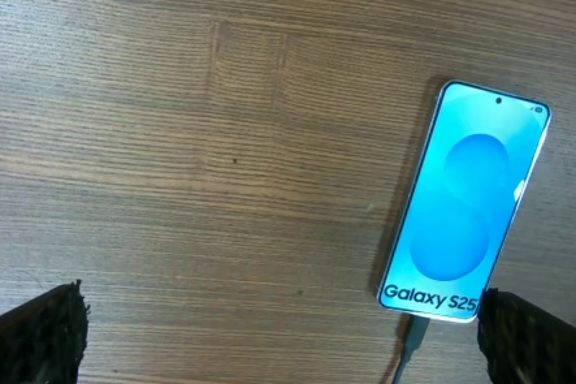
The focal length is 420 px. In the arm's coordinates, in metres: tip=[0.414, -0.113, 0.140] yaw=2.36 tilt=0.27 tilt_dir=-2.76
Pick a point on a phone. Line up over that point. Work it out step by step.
Phone: pixel (488, 129)
Going straight down, the gripper lands at: (260, 167)
Error right in the picture ≈ 0.131 m
Error up in the picture ≈ 0.023 m
Picture right, in the arm's axes = (cos(yaw), sin(yaw)) = (cos(2.36), sin(2.36)) = (-0.710, 0.704)
Picture up, in the arm's axes = (-sin(yaw), cos(yaw)) = (-0.704, -0.710)
Move = error right * picture right + error up * picture up = 0.131 * (-0.710, 0.704) + 0.023 * (-0.704, -0.710) = (-0.109, 0.076) m
New position = tip + move = (0.414, -0.113) + (-0.109, 0.076) = (0.305, -0.037) m
Length of the move = sqrt((-0.109)^2 + 0.076^2) = 0.133 m
Already lined up (within 0.02 m)? 0.133 >= 0.02, so no
